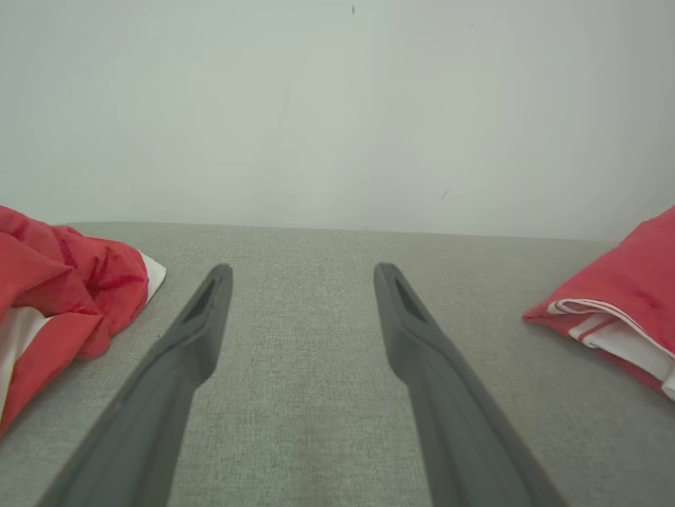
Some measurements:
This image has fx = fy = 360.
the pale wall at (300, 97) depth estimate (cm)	50.3
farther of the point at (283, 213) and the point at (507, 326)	point at (283, 213)
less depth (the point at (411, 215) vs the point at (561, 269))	point at (561, 269)
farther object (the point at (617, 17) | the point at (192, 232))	point at (617, 17)
